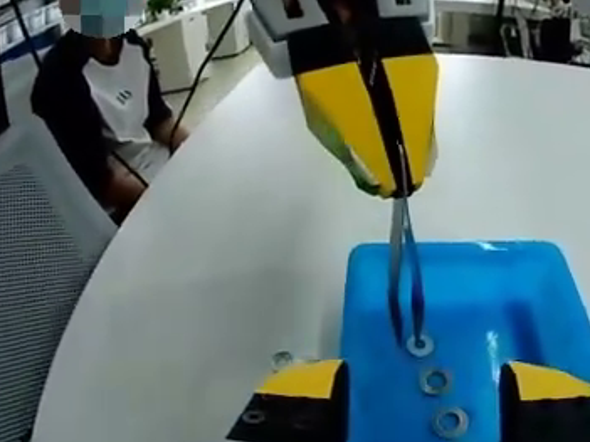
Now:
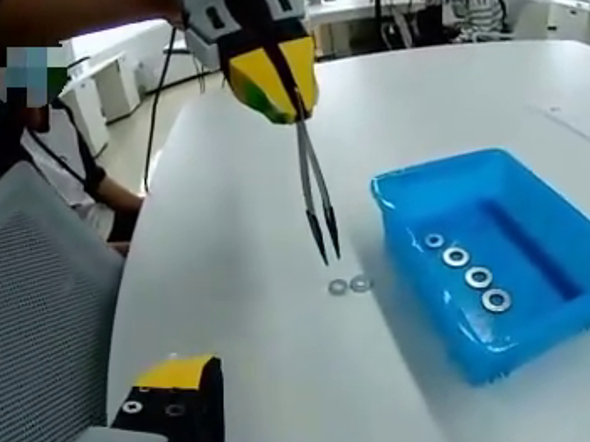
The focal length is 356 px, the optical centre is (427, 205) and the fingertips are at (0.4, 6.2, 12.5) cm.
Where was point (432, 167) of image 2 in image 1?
[455, 249]
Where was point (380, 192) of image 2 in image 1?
[355, 271]
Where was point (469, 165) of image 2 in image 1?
[506, 256]
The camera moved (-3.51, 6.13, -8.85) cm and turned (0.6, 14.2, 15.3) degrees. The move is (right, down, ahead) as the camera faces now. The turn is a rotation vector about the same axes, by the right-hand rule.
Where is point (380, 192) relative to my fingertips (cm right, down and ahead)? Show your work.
Match in image 1: (355, 271)
Lens distortion: small
Without the rotation = (355, 271) rotated by (-0.6, -14.2, -15.3) degrees = (280, 311)
Shift in y = 311 - 192 = 119 px
Pixels from centre = 311 - 205 = 106 px
Depth = (focal length * move down - pixels from centre * move ahead) / shift = (356 * 6.13 - 106 * (-8.85)) / 119 = (2182.28 - (-938.1)) / 119 = 3120.38 / 119 = 26.2 cm
Right of the camera = (x - centre x) * depth / focal length = (380 - 427) * 26.2 / 356 = -3.5 cm
Down from the camera = (y - centre y) * depth / focal length = (192 - 205) * 26.2 / 356 = -1.0 cm
Offset = (right, down, depth) - fingertips = (-3.5, -1.0, 26.2) - (0.4, 6.2, 12.5) = (-3.9, -7.2, 13.7) cm
If I closed now, would that point be between the fingertips? no
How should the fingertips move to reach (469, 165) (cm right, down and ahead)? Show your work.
Match in image 1: (506, 256)
Lens distortion: small
Without the rotation = (506, 256) rotated by (-0.6, -14.2, -15.3) degrees = (428, 248)
Shift in y = 248 - 165 = 83 px
Pixels from centre = 248 - 205 = 43 px
Depth = (focal length * move down - pixels from centre * move ahead) / shift = (356 * 6.13 - 43 * (-8.85)) / 83 = (2182.28 - (-380.55)) / 83 = 2562.83 / 83 = 30.9 cm
Right of the camera = (x - centre x) * depth / focal length = (469 - 427) * 30.9 / 356 = 3.6 cm
Down from the camera = (y - centre y) * depth / focal length = (165 - 205) * 30.9 / 356 = -3.5 cm
Offset = (right, down, depth) - fingertips = (3.6, -3.5, 30.9) - (0.4, 6.2, 12.5) = (3.2, -9.7, 18.4) cm
If I closed now, would that point be between the fingertips? no
